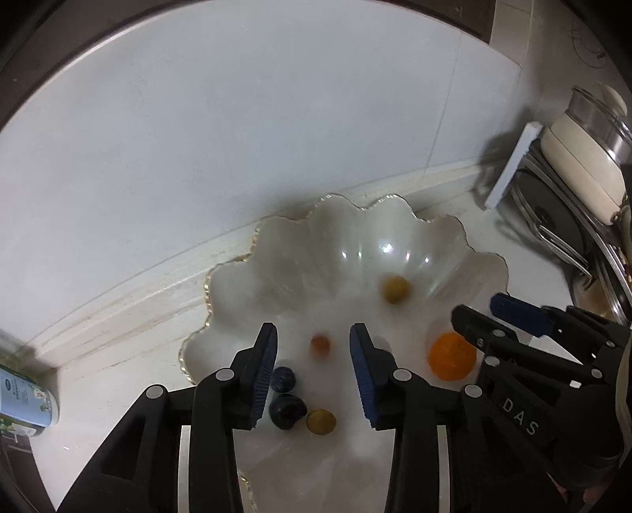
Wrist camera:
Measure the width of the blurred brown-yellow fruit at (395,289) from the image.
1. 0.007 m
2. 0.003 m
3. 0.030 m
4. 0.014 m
3.
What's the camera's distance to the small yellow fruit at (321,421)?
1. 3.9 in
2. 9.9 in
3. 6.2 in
3.
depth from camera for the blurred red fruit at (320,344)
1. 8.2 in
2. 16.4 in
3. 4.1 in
1.
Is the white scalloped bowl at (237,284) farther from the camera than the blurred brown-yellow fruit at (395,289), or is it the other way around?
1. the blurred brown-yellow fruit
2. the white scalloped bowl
1.
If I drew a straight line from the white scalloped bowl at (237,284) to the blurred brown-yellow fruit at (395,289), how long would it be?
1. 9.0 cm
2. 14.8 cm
2.
